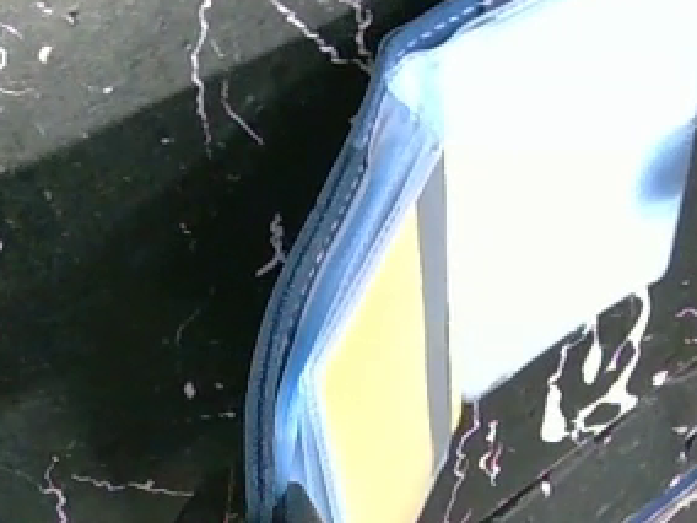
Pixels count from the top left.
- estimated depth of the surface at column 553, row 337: 0.242 metres
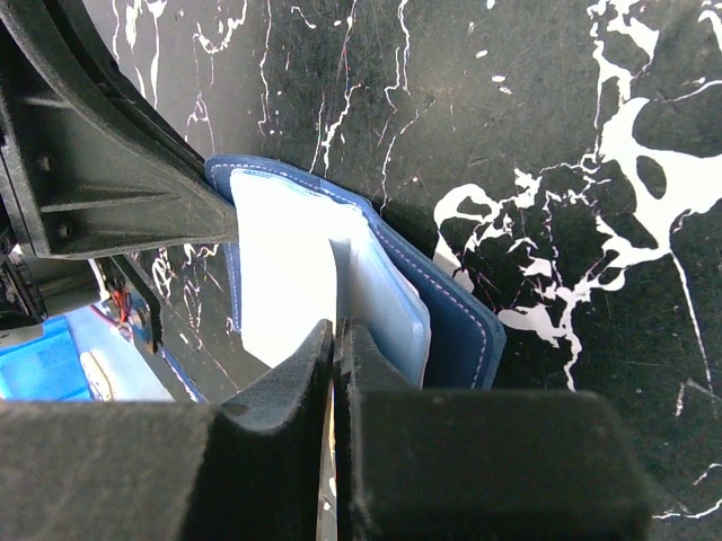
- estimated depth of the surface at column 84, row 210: 0.179 metres
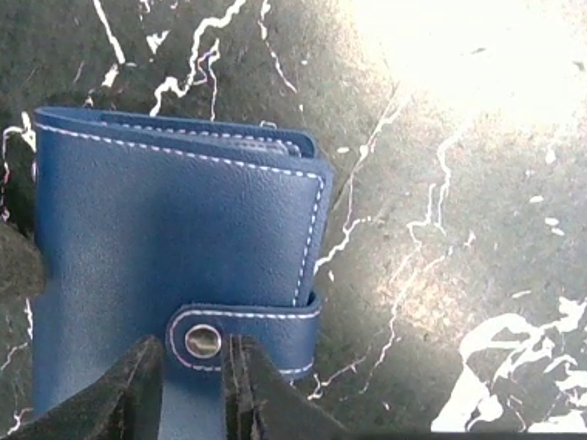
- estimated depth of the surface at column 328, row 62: 0.160 metres
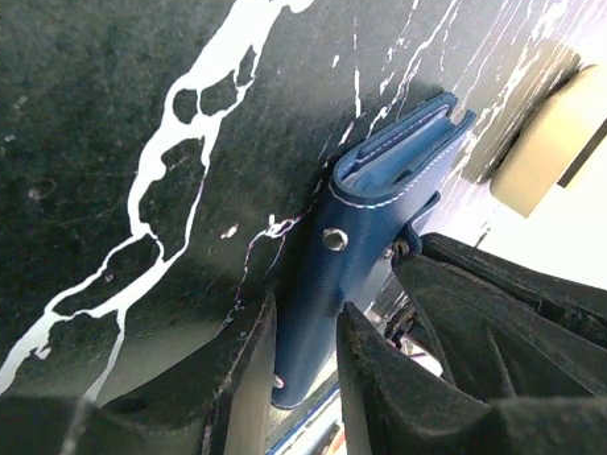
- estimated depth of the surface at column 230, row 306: 0.132 metres
